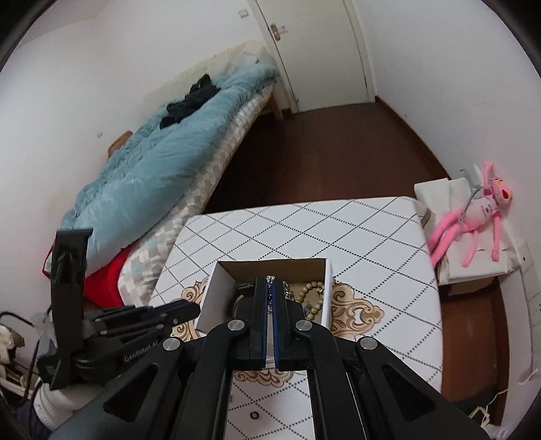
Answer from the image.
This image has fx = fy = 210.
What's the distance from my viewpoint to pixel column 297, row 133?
64.1 in
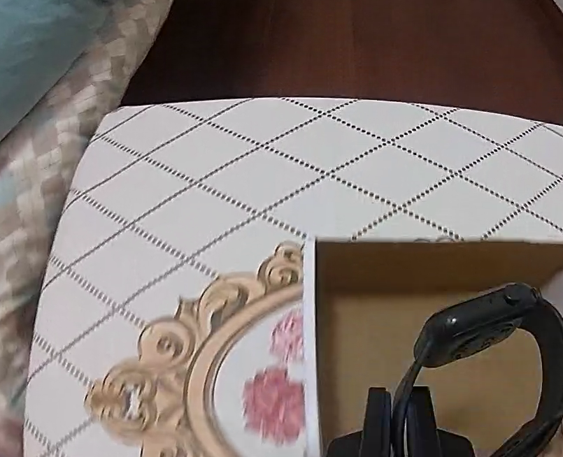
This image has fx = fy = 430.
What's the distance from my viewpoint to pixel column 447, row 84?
40.4 in
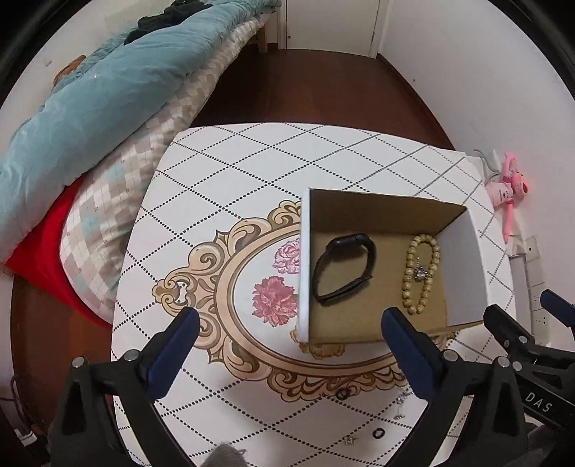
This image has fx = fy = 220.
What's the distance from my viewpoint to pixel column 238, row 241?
9.0 in
